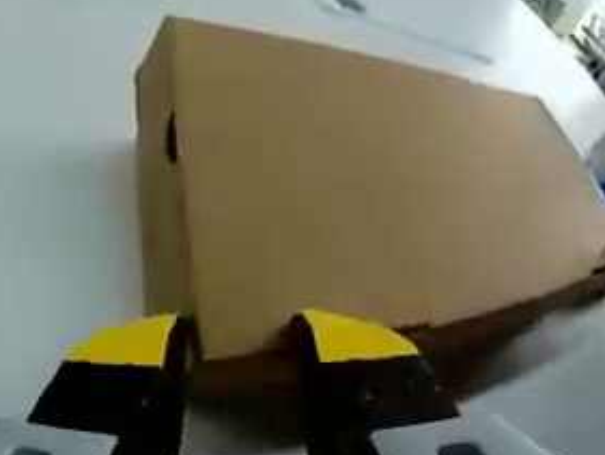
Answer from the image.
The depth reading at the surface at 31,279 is 186 millimeters.
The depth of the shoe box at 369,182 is 172 millimeters.
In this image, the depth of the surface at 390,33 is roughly 486 millimeters.
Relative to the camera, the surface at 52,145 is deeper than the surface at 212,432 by 39 millimeters.
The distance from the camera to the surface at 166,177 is 152 millimeters.
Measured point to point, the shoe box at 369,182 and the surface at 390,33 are 382 millimeters apart.
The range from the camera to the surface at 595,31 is 3450 millimeters.
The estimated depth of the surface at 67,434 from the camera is 67 millimeters.
